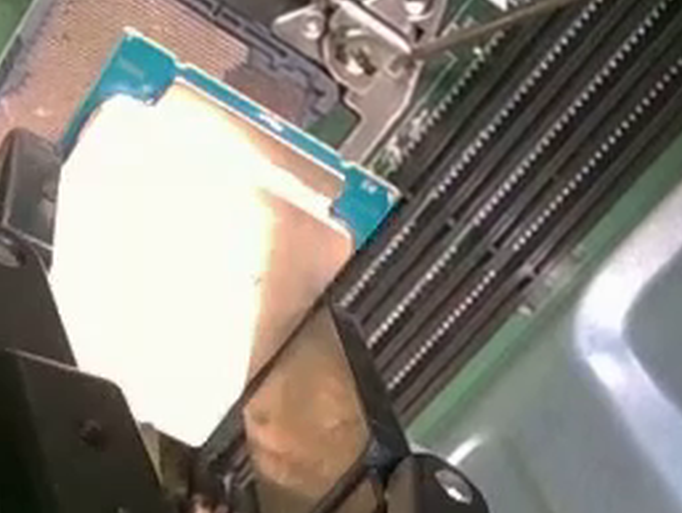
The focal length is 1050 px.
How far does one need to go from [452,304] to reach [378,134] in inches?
1.52

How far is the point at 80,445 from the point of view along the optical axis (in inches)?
3.24

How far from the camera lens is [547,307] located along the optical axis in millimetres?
215

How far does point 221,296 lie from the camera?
147 mm

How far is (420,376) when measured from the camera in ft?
0.703

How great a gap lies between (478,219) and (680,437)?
0.168 feet

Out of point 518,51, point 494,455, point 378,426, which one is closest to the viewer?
point 378,426

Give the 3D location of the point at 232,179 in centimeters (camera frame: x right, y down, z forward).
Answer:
(-1.5, -1.0, 14.0)

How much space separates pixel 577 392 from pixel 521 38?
6.6 cm

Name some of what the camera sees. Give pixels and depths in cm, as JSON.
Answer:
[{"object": "cpu", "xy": [197, 245], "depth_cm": 14.3}]

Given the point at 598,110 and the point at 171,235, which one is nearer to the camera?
the point at 171,235

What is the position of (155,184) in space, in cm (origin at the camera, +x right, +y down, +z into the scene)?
(-2.5, -1.0, 13.8)

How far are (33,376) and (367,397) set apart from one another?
0.059 m

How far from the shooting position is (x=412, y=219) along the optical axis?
0.200m

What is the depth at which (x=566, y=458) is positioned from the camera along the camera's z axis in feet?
0.651

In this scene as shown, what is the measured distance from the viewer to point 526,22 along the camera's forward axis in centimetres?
18.6

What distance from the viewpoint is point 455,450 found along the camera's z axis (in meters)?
0.221

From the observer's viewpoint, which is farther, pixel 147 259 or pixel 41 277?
pixel 147 259
